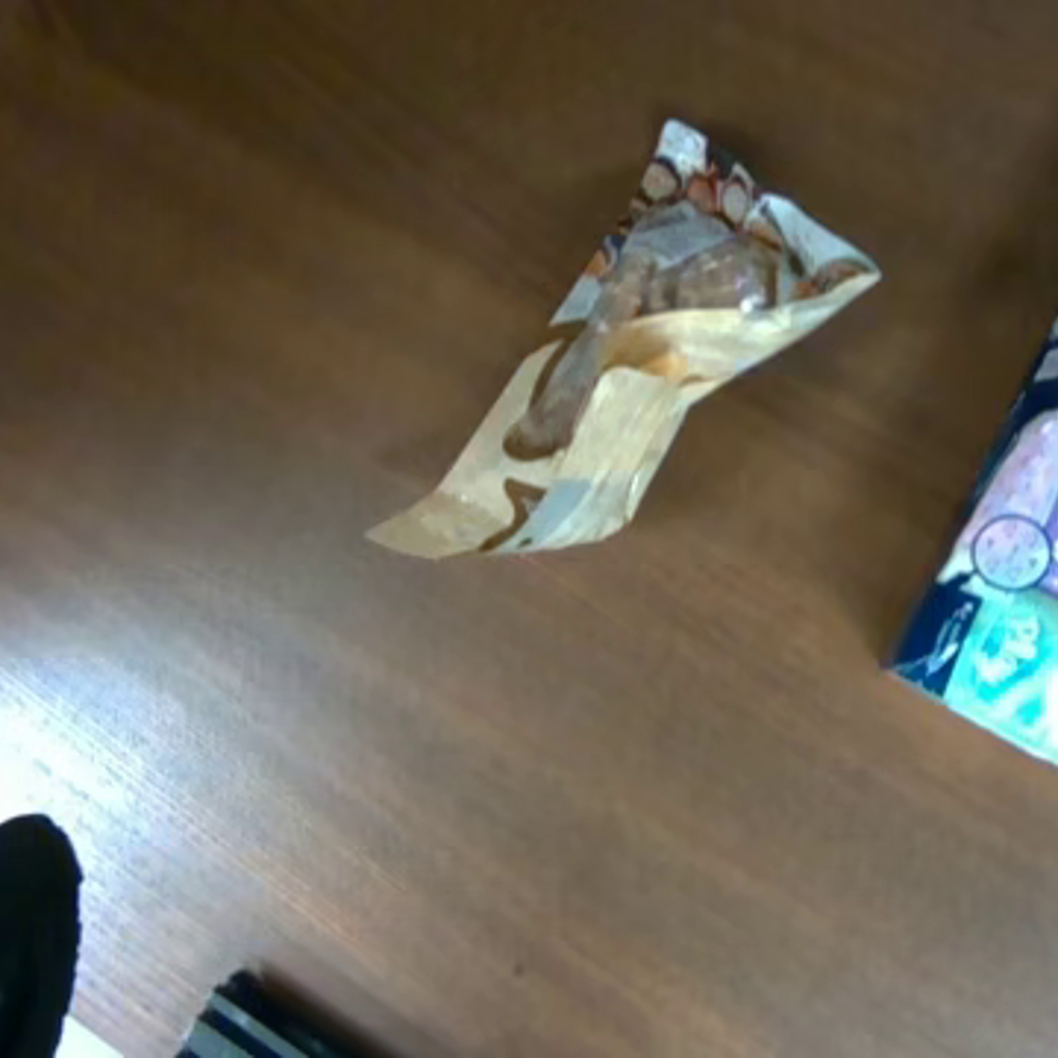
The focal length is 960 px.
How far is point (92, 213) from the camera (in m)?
0.456
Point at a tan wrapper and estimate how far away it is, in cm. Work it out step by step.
Position in the image: (545, 501)
Edges: (518, 550), (776, 196)
Span in pixels = sqrt((776 - 518)^2 + (550 - 196)^2) = 438 px
Real span: about 16.7 cm
Depth = focal length * real span / span in pixels = 960 * 16.7 / 438 = 36.6 cm
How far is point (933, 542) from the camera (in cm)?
40.0
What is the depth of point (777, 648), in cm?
40.4
